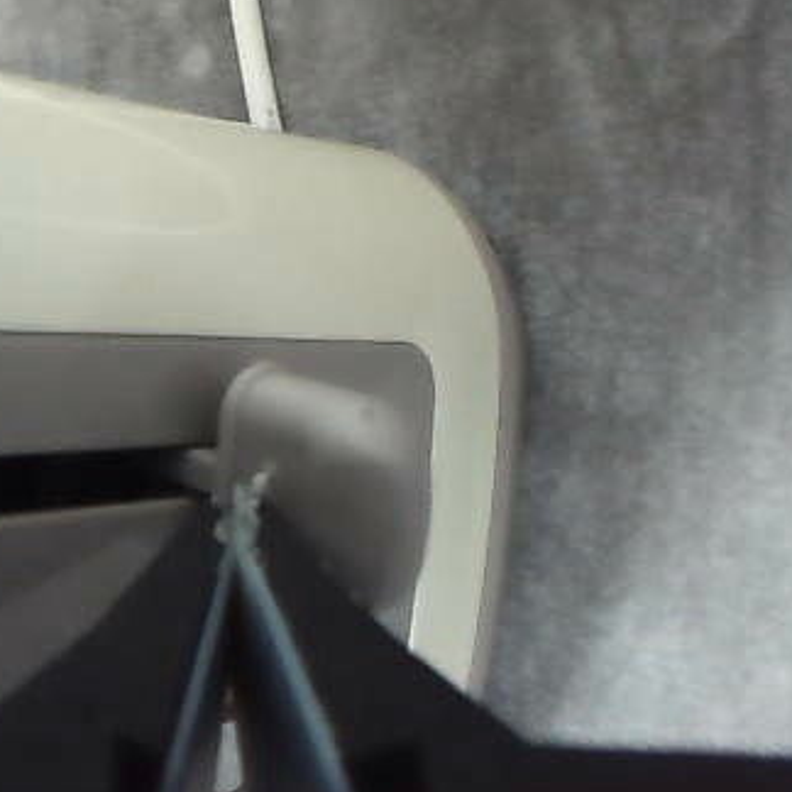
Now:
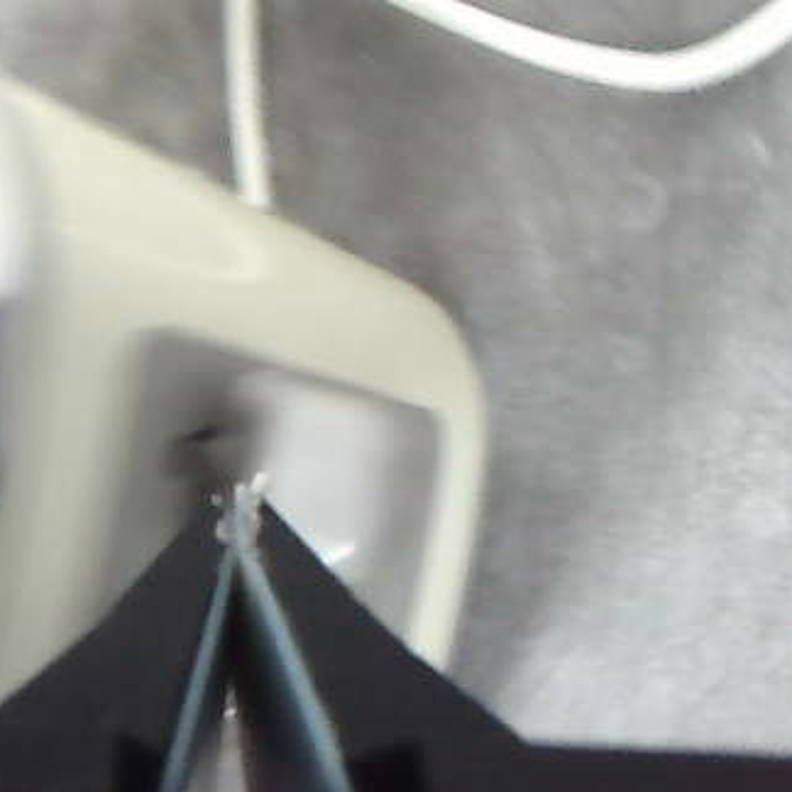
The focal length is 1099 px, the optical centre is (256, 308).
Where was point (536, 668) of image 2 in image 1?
[615, 648]
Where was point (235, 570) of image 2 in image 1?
on the gripper
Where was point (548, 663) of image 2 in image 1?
[630, 642]
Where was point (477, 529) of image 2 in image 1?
[532, 469]
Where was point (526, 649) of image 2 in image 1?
[602, 622]
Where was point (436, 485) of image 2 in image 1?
[420, 436]
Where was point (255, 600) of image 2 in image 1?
on the gripper
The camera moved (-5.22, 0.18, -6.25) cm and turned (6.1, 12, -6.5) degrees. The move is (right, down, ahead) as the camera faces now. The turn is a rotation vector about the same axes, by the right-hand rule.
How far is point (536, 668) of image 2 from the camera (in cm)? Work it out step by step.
Match in image 1: (615, 648)
Lens distortion: small
Without the rotation = (615, 648) rotated by (-6.1, -12, 6.5) degrees = (336, 790)
Parallax in x = 336 - 536 = -200 px
Pixels from centre = 336 - 256 = 80 px
Depth = (focal length * move right - pixels from centre * move ahead) / parallax = (1099 * (-5.22) - 80 * (-6.25)) / (-200) = (-5736.78 - (-500)) / (-200) = -5236.78 / (-200) = 26.2 cm
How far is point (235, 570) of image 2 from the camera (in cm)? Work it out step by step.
Match in image 1: it moves with the camera, so can't triangulate
Depth ≈ 11.0 cm
